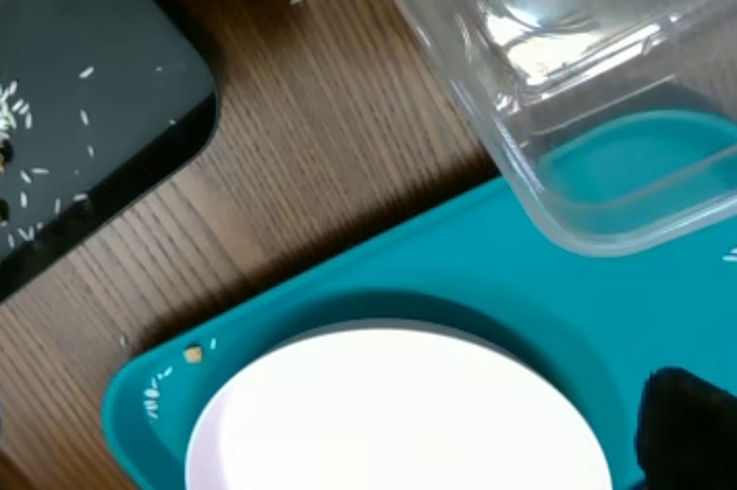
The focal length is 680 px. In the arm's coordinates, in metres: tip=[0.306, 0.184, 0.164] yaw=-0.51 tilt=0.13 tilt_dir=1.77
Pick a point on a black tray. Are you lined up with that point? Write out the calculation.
Black tray: pixel (98, 25)
Where the gripper would land: (357, 87)
Gap right in the picture ≈ -0.098 m
Gap up in the picture ≈ 0.021 m
Picture right, in the arm's axes = (cos(yaw), sin(yaw)) = (cos(-0.51), sin(-0.51)) = (0.873, -0.488)
Picture up, in the arm's axes = (-sin(yaw), cos(yaw)) = (0.488, 0.873)
Move = gap right × picture right + gap up × picture up = -0.098 × (0.873, -0.488) + 0.021 × (0.488, 0.873) = (-0.075, 0.066) m
Target = tip + move = (0.306, 0.184) + (-0.075, 0.066) = (0.231, 0.250) m
Distance to move = √((-0.075)² + 0.066²) = 0.100 m
Lined up (within 0.02 m)? 0.100 ≥ 0.02, so no
